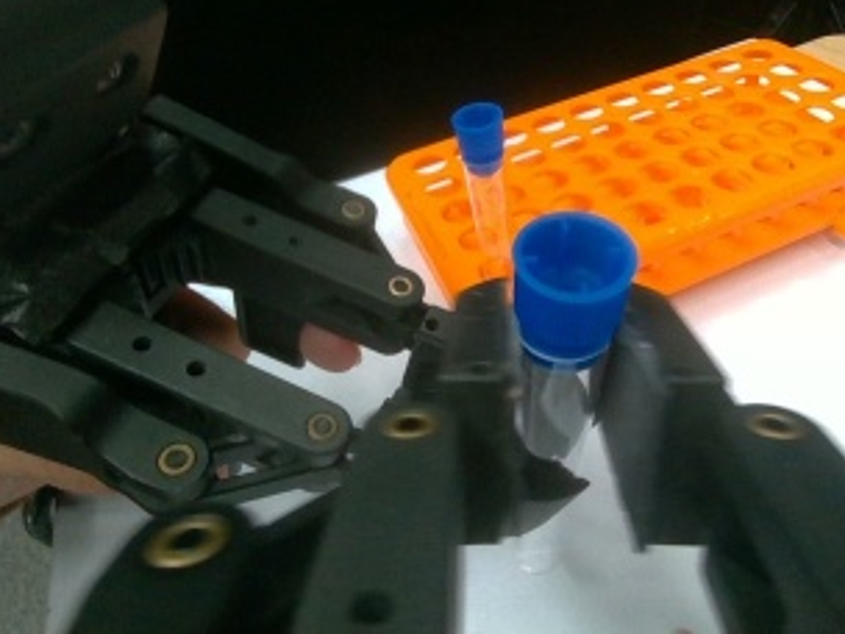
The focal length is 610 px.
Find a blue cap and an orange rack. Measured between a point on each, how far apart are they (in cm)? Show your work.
Blue cap: pixel (479, 118), depth ≈ 19.1 cm
Orange rack: pixel (732, 154), depth ≈ 27.7 cm
Difference in the image plane ≈ 11.4 cm
Depth difference = 27.7 - 19.1 = 8.6 cm
Straight-line distance = sqrt(difference in the image plane^2 + depth difference^2) = sqrt(11.4^2 + 8.6^2) = 14.3 cm
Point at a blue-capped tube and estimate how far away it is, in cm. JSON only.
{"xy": [573, 248], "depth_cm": 7.2}
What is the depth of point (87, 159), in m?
0.13
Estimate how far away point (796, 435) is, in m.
0.07
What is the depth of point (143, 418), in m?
0.11
